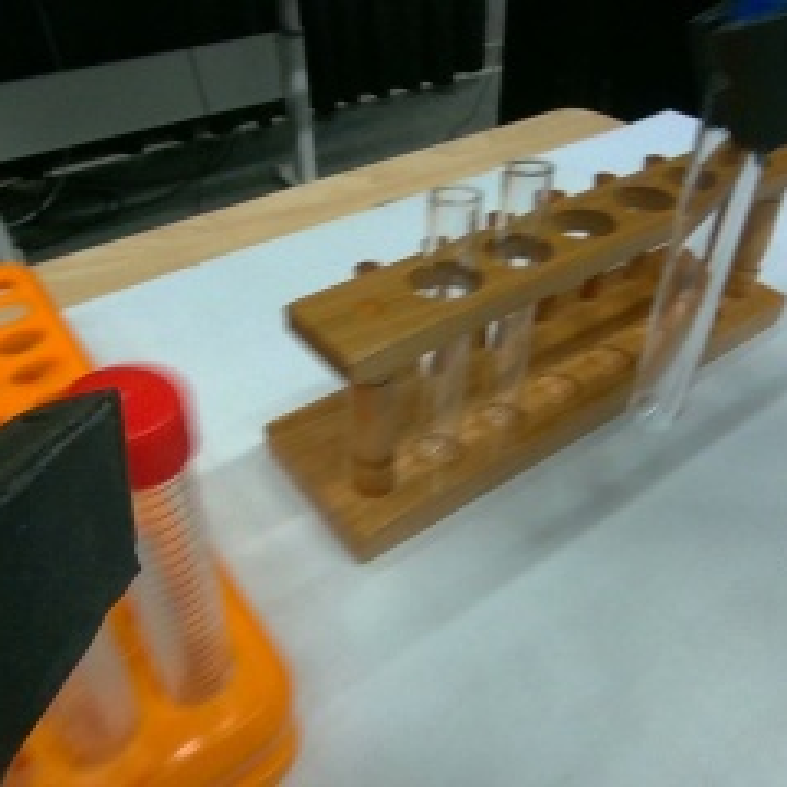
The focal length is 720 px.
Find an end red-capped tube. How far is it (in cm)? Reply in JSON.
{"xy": [152, 398], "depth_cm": 11.4}
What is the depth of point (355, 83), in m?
2.31
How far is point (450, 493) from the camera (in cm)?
24.9
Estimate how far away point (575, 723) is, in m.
0.20
